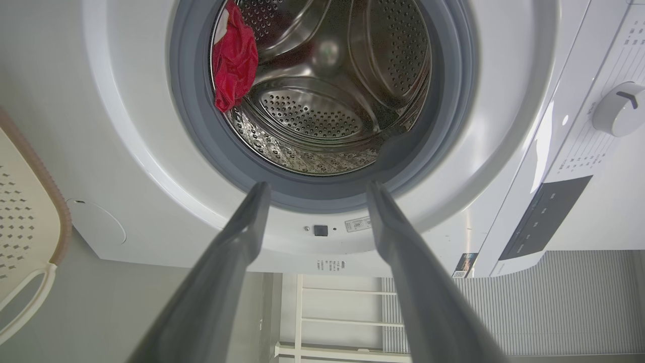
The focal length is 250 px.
Between the spot at pixel <453, 25> and the spot at pixel <344, 40>, what's closest to the camera? Answer in a sentence.
It looks like the spot at pixel <453, 25> is nearer.

Looking at this photo, what's the depth of the spot at pixel <193, 148> (cm)? No need to be exact. Tell me briefly.
Roughly 34 cm.

Report the depth value at the spot at pixel <581, 44>. Give it in cm. No need to be exact. Answer in a sentence.
It's about 23 cm away.

Along the viewing direction, how far away is the spot at pixel <560, 145> (cm)? No need to be exact. Tell me briefly.
About 29 cm from the camera.

